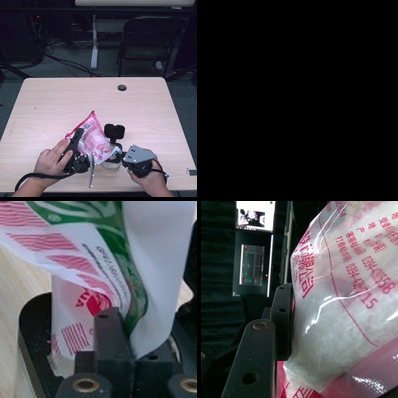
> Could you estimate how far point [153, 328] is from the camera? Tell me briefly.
Roughly 8.4 centimeters from the viewpoint.
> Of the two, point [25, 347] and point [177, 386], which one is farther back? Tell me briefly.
Point [25, 347] sits farther back.
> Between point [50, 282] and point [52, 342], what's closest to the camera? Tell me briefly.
Point [52, 342] is the nearer one.
